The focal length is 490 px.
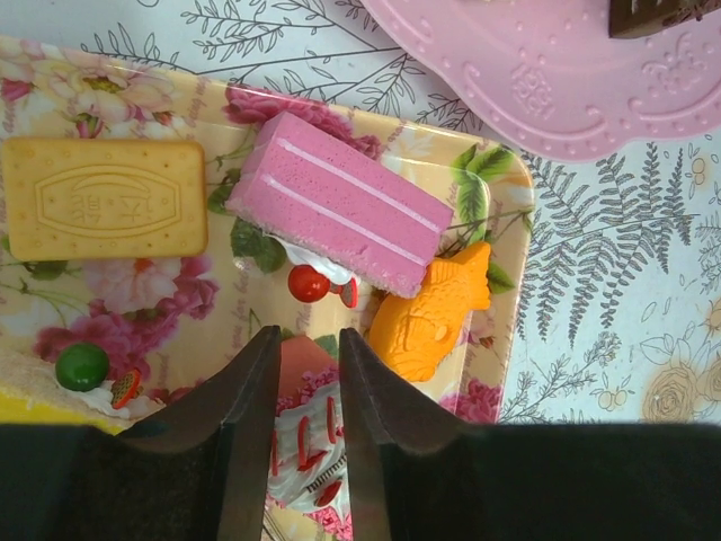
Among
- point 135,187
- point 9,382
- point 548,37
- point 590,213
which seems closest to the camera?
point 9,382

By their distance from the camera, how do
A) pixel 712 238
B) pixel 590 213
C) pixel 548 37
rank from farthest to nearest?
1. pixel 712 238
2. pixel 590 213
3. pixel 548 37

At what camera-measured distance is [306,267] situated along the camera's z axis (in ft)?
0.51

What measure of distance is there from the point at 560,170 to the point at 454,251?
0.212 feet

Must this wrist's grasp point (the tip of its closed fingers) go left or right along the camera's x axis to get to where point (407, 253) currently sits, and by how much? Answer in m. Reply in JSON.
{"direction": "right", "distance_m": 0.030}

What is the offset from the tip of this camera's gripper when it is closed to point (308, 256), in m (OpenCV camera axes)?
(-0.001, -0.025, 0.004)

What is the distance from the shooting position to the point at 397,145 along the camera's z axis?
0.576ft

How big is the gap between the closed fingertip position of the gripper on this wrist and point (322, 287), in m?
0.02

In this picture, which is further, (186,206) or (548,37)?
(548,37)

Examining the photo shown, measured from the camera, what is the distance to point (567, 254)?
0.23 m

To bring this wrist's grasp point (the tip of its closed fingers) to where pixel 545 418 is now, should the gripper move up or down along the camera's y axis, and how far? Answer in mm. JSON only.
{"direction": "down", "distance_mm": 51}

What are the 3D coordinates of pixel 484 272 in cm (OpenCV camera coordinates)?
(4.8, 0.1, 19.2)

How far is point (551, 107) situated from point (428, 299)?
3.70 inches

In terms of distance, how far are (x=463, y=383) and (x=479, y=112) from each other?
110 mm

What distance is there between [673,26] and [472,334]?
0.536ft

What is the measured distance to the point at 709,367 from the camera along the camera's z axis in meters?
0.28

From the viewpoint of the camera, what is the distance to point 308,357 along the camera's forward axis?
15.7cm

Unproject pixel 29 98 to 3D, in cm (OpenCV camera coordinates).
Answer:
(-9.7, -5.0, 13.3)

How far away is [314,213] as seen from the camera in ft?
0.47

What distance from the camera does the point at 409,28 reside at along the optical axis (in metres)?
0.16

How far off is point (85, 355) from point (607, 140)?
0.678ft

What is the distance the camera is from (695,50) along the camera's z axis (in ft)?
0.75

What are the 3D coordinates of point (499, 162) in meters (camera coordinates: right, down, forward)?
(0.052, -0.041, 0.190)

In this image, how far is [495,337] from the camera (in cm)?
20.3

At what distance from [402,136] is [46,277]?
0.411 ft
